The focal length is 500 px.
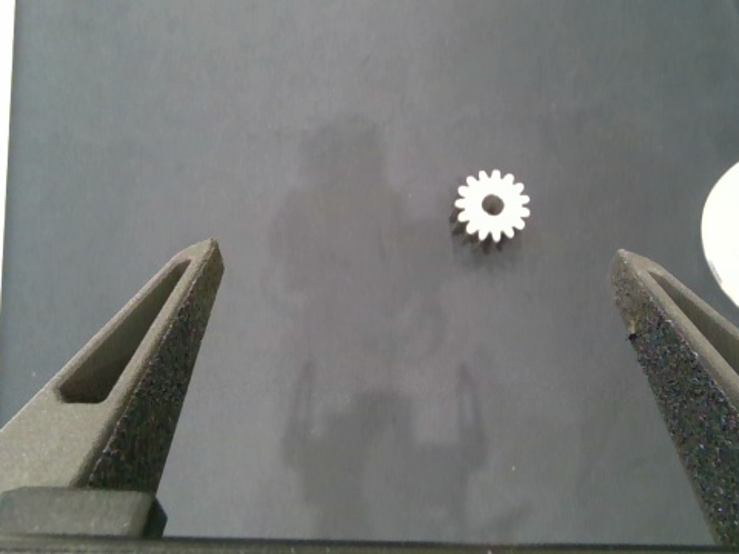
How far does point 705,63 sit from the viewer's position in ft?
1.276

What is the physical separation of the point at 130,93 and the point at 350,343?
10.31 inches

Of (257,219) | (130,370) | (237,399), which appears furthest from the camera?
(257,219)

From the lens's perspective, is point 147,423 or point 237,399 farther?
point 237,399

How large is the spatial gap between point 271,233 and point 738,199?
343 millimetres

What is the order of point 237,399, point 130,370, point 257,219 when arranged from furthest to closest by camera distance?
point 257,219 → point 237,399 → point 130,370

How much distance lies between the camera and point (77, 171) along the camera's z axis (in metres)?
0.379

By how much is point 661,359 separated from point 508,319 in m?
0.255

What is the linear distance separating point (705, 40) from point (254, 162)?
0.370 meters

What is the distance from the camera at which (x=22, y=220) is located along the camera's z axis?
37.2cm

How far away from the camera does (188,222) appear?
14.55 inches

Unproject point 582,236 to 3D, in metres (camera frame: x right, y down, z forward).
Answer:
(0.156, -0.030, 0.363)

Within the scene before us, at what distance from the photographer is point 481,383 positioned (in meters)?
0.344

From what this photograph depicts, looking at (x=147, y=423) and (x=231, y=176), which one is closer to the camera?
(x=147, y=423)

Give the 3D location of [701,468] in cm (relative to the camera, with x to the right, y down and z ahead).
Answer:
(5.9, 3.4, 8.8)

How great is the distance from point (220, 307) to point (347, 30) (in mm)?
241

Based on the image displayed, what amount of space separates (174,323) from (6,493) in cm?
3.8

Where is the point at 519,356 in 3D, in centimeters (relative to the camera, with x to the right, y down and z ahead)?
(10.5, 5.5, 34.7)

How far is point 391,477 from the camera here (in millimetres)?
333

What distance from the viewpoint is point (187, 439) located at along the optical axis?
0.340 m

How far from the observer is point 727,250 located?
0.353 m

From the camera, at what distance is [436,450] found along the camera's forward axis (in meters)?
0.336

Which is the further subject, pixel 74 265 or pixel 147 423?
pixel 74 265
